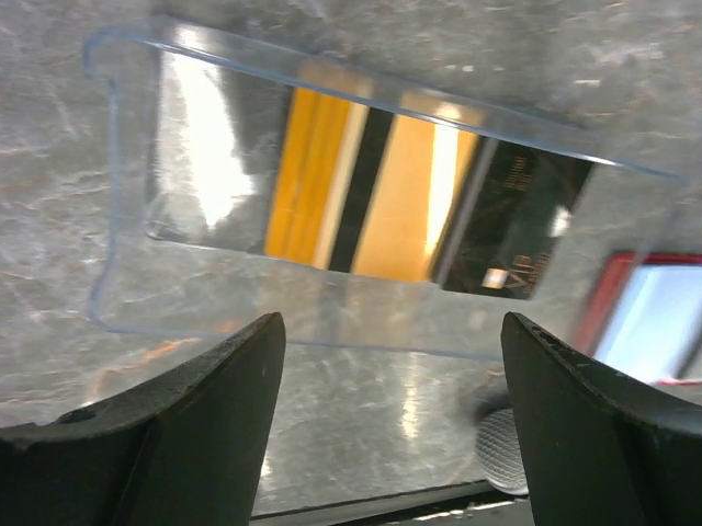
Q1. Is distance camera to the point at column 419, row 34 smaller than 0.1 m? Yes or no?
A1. No.

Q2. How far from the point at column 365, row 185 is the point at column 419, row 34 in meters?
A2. 0.065

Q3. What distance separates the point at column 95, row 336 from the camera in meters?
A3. 0.242

